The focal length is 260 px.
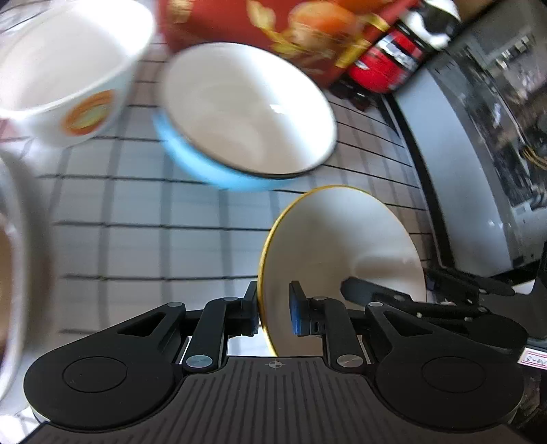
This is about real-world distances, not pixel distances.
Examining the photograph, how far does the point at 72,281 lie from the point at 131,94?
7.08 inches

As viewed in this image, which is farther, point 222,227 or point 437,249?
point 437,249

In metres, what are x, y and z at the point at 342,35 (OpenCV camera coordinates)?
(0.076, -0.209, 0.217)

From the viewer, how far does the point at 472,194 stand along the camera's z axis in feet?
0.84

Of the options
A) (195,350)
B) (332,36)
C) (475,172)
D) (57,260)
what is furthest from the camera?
(475,172)

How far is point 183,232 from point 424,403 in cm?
18.3

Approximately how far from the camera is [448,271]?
203 millimetres

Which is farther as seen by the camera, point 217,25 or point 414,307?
point 217,25

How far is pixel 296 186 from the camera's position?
250 millimetres

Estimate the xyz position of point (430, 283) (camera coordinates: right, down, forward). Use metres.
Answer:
(0.151, 0.057, 0.206)

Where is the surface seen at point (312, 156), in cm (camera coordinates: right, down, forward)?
(2.9, -4.9, 18.1)

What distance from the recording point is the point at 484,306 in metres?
0.14

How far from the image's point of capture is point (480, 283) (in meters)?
0.18

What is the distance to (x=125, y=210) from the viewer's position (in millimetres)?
171

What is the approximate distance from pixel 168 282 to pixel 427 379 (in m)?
0.17

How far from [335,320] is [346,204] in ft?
0.35

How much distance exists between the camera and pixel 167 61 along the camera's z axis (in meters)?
0.23

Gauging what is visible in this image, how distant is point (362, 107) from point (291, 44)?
0.612ft

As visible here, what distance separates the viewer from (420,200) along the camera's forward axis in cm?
35.9

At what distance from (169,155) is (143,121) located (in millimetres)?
45

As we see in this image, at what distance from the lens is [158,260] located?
172mm

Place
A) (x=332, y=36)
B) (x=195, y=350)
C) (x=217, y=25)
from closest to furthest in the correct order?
(x=195, y=350) < (x=217, y=25) < (x=332, y=36)

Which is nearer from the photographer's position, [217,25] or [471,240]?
[217,25]
